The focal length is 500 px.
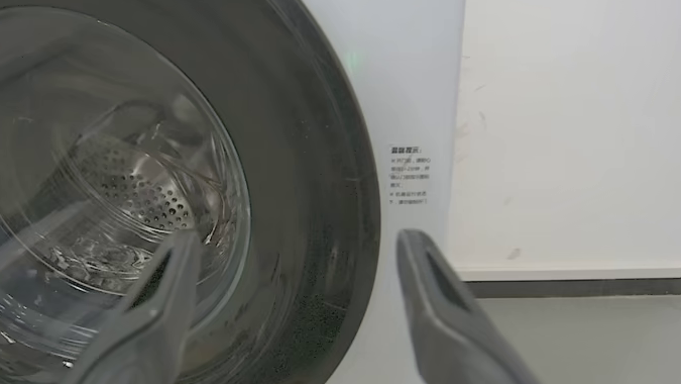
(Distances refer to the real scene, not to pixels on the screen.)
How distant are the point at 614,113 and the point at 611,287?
1.257 ft

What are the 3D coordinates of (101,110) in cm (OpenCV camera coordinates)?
(-20.4, -7.0, 41.1)

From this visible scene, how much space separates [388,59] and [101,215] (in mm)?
300

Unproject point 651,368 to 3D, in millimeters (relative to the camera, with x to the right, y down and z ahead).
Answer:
(539, 308, 903)

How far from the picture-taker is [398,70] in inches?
14.39

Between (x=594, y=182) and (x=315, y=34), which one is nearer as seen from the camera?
(x=315, y=34)

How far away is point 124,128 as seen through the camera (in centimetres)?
41.9

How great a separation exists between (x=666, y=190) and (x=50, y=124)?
1.092m

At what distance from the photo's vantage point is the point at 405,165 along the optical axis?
389 millimetres

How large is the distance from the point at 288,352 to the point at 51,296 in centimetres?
25.5

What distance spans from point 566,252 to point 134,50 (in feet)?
3.247

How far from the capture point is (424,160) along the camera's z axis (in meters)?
0.388

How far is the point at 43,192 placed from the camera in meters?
0.445

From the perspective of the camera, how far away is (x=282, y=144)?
34.9cm

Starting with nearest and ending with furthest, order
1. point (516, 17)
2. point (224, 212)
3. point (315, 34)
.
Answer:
point (315, 34) → point (224, 212) → point (516, 17)

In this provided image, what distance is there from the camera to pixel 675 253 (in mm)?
1097

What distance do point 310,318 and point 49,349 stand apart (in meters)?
0.268

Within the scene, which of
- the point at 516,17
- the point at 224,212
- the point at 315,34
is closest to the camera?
the point at 315,34

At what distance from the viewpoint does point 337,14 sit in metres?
0.353

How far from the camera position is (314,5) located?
0.351 meters

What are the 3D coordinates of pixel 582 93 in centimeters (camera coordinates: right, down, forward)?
(44.1, -18.0, 97.4)

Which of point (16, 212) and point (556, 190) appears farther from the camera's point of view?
point (556, 190)

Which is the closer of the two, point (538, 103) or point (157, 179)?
point (157, 179)
